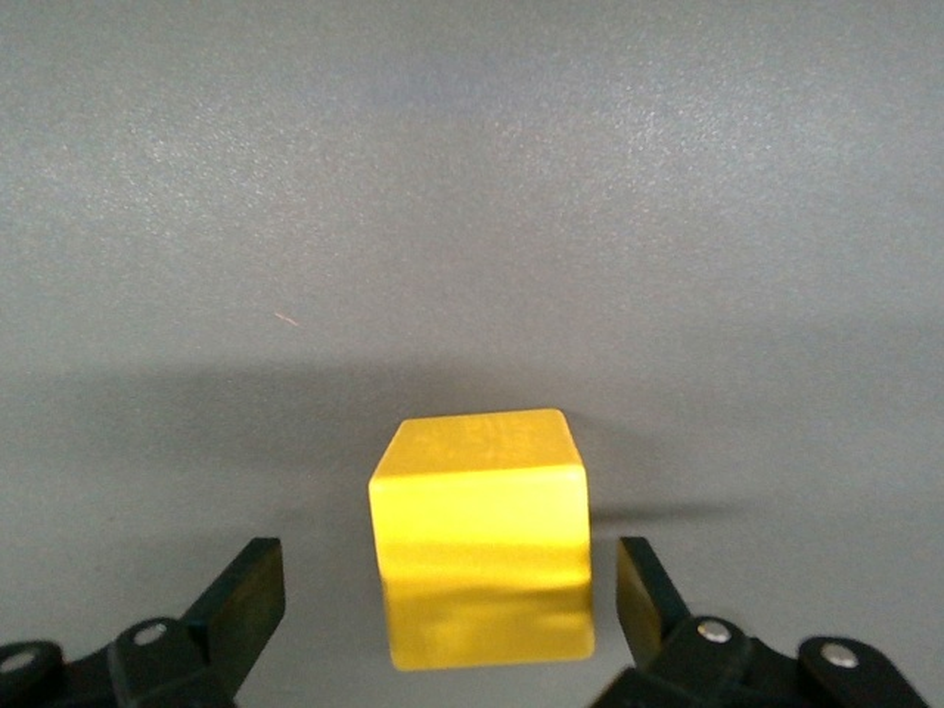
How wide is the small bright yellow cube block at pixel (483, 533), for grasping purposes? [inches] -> I'd put it at 1.9 in.
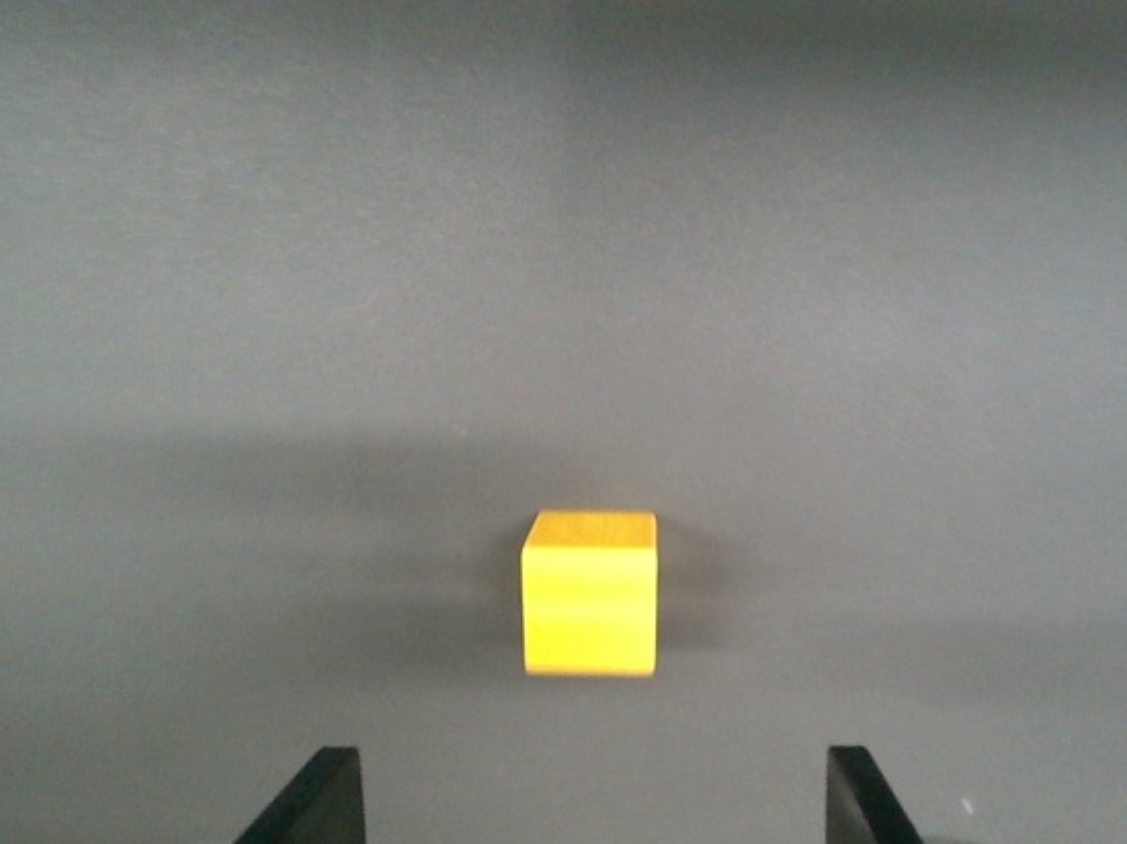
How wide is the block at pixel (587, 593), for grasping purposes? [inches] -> I'd put it at 2.0 in.
